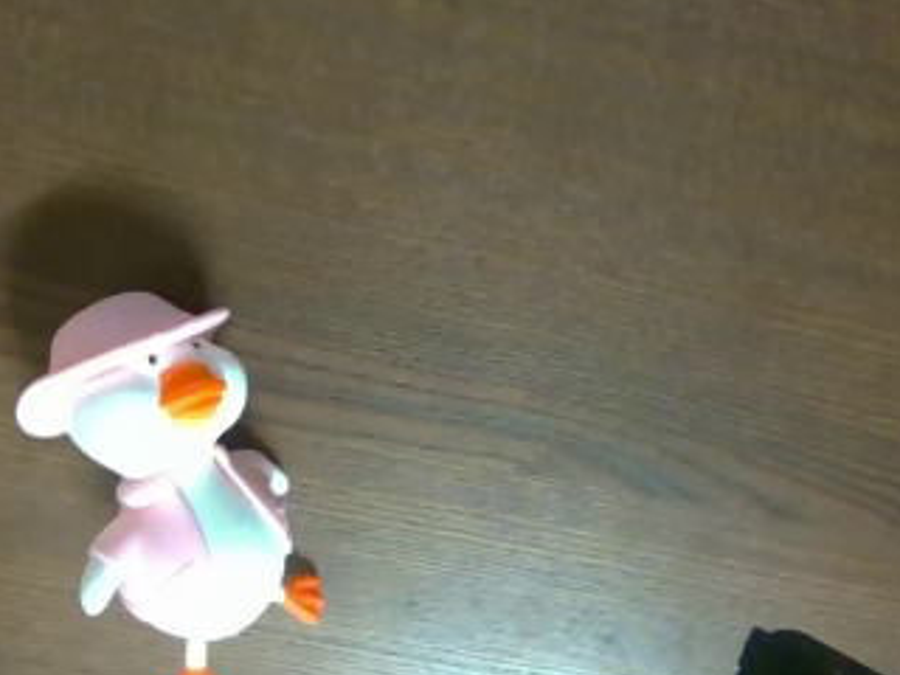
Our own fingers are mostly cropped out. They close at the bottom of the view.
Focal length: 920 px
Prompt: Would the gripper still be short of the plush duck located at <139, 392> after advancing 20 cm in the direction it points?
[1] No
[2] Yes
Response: 1

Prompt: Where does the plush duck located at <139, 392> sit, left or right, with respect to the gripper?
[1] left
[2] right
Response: 1

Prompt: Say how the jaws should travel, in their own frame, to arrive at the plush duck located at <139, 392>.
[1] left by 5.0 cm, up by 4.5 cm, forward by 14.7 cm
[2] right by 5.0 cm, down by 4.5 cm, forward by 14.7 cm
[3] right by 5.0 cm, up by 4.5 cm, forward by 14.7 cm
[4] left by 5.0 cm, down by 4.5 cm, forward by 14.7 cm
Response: 4

